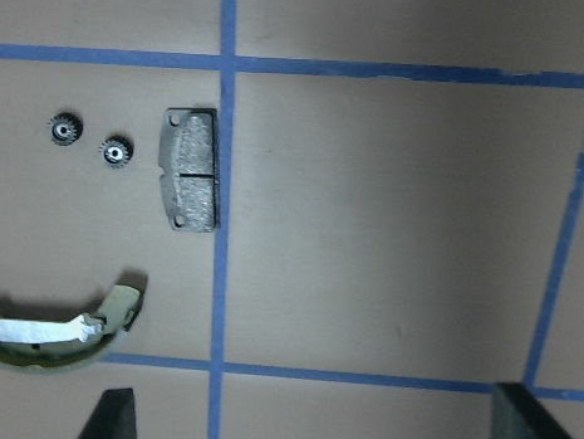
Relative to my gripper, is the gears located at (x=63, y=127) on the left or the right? Left.
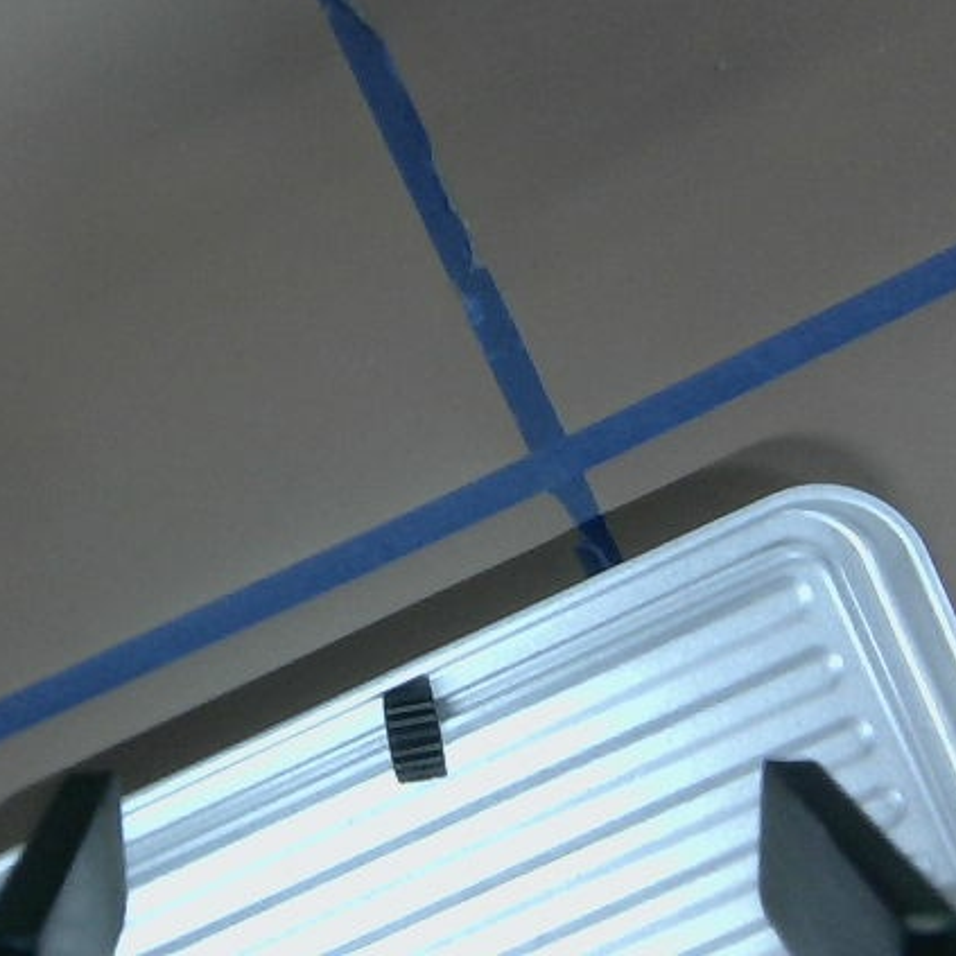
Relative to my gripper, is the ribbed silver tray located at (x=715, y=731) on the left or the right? Right.
